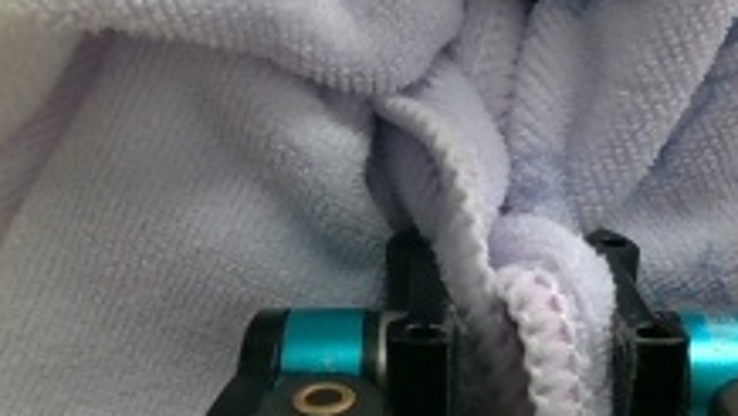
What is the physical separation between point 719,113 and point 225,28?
7.2 centimetres

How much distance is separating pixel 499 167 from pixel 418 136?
0.014 metres

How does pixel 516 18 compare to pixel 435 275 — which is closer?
pixel 435 275

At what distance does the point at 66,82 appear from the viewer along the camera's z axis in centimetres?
9.4

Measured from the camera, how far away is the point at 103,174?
0.318ft

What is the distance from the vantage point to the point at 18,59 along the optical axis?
87 mm

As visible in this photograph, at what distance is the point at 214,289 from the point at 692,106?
75 mm

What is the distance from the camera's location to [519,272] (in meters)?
0.089

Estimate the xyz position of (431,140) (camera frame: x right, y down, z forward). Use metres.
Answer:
(0.008, -0.009, 0.095)

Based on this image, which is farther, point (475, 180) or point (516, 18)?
point (516, 18)

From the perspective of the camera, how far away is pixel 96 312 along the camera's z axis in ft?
0.325

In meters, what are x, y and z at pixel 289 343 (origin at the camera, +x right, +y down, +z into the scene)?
(-0.009, 0.015, 0.083)

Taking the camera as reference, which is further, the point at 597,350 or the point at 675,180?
the point at 675,180

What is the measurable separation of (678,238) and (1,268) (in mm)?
95

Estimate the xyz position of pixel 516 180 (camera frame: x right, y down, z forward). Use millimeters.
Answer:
(22, -4, 108)

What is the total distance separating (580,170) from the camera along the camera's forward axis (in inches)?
4.18

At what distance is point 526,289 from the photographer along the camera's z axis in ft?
0.285

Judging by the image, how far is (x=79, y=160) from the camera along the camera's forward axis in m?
0.097

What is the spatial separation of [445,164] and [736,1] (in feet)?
0.149

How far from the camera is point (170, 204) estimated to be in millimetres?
97

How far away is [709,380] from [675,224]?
0.037 metres
